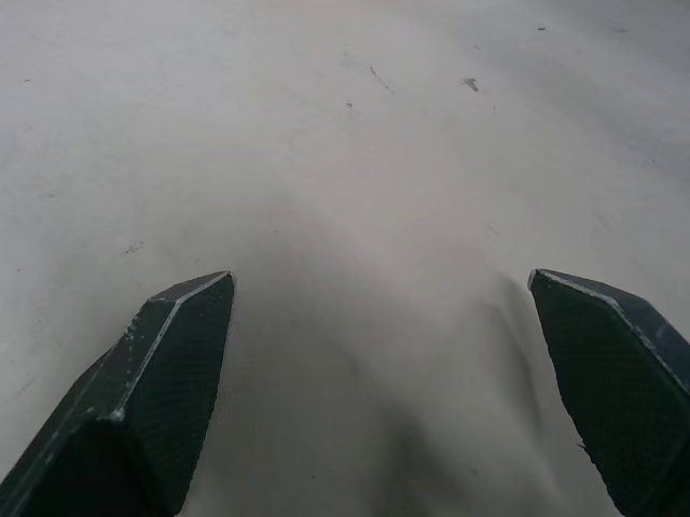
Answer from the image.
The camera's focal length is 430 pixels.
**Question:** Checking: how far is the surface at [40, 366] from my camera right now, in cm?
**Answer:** approximately 9.2 cm

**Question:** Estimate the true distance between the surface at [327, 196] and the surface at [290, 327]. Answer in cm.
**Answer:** approximately 4.2 cm

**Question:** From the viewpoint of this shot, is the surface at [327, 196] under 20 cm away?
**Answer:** yes

